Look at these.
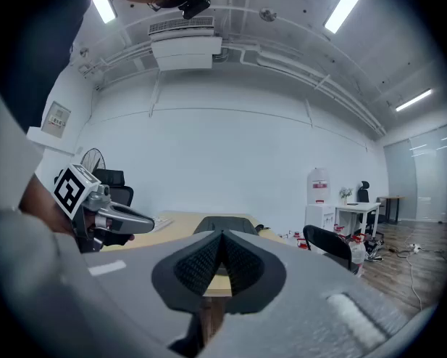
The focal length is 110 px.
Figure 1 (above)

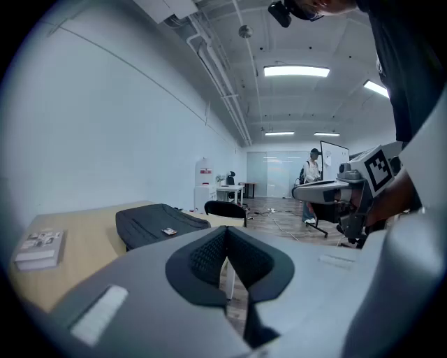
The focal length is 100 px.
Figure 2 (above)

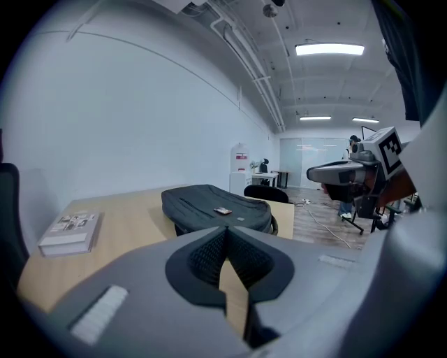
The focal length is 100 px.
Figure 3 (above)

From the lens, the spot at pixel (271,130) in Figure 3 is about 3.94 m away.
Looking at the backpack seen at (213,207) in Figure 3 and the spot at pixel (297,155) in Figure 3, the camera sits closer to the backpack seen at (213,207) in Figure 3.
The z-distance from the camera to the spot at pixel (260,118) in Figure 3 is 2.77 m.
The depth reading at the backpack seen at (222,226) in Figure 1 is 0.62 m.
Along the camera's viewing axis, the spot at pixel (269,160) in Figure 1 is 1.26 m out.
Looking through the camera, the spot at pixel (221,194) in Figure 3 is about 0.54 m away.
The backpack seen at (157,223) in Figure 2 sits 0.40 m from the camera.
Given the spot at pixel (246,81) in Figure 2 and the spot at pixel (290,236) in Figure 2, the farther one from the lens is the spot at pixel (246,81) in Figure 2.
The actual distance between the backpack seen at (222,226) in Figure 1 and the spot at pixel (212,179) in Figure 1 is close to 0.66 m.
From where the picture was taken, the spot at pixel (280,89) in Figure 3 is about 2.46 m away.
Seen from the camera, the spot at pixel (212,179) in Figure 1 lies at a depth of 1.20 m.
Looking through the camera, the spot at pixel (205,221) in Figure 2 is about 0.45 m away.
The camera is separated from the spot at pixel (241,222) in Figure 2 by 0.57 m.
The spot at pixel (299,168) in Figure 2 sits 4.19 m from the camera.
